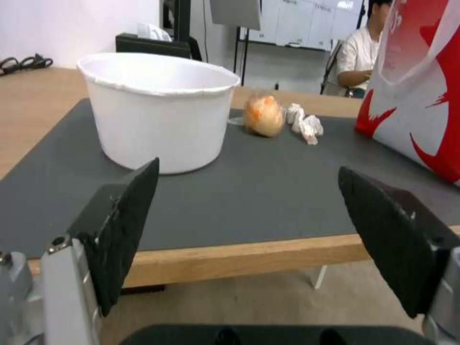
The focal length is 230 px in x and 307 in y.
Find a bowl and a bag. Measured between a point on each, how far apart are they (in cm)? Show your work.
Bowl: pixel (160, 110), depth ≈ 28.2 cm
Bag: pixel (422, 81), depth ≈ 41.7 cm
Difference across the image ≈ 43.7 cm
Depth difference = 41.7 − 28.2 = 13.5 cm
Straight-line distance = √(difference across the image² + depth difference²) = √(43.7² + 13.5²) = 45.7 cm
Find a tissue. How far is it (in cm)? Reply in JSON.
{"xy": [304, 123], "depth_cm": 50.7}
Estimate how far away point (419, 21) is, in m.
0.402
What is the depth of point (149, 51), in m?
0.645
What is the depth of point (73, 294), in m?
0.062
